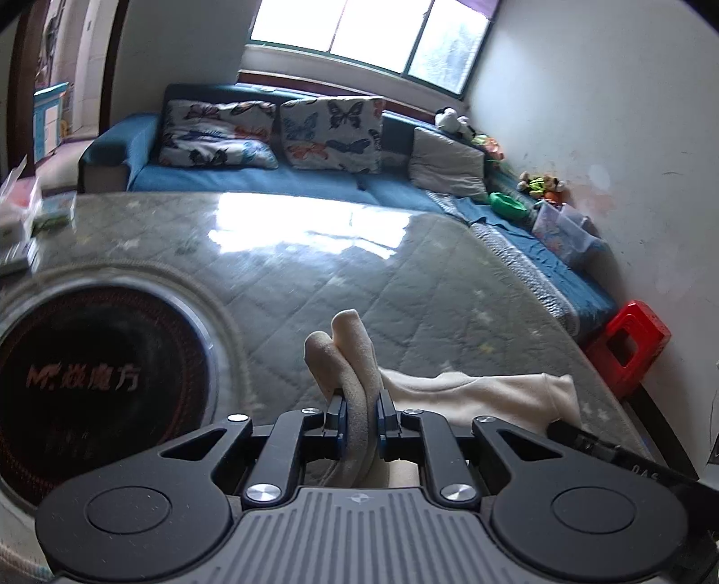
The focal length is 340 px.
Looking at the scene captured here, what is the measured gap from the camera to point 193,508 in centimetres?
5.3

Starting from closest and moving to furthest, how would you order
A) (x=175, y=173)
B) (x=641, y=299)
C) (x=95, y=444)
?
(x=95, y=444) < (x=175, y=173) < (x=641, y=299)

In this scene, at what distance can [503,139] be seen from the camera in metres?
2.349

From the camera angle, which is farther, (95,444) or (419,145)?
(419,145)

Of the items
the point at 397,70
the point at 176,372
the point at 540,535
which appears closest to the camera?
the point at 540,535

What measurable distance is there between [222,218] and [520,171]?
254.5cm

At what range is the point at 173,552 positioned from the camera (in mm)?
41

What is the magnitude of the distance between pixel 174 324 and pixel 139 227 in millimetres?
187

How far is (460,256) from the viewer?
54.6cm

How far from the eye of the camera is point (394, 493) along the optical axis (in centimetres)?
6.4

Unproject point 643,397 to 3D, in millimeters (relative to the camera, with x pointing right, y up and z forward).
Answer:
(1680, -486, 1418)

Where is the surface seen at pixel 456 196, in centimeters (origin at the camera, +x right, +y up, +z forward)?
(62.3, 79.4, 203.8)

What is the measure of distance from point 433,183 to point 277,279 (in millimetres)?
1934

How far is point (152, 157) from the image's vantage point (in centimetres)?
127.3

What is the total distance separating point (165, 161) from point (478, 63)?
115.04 inches

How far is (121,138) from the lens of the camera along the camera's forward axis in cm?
91.9

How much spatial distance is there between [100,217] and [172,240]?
14.1 cm

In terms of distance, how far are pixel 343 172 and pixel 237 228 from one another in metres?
1.540

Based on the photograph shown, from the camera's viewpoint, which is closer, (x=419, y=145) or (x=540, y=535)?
(x=540, y=535)

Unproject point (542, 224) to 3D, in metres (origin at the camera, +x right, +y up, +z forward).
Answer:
(1.150, 0.585, 1.849)

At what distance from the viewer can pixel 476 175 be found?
7.049 ft

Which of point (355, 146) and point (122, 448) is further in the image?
point (355, 146)

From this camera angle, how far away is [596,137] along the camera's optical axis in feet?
5.226
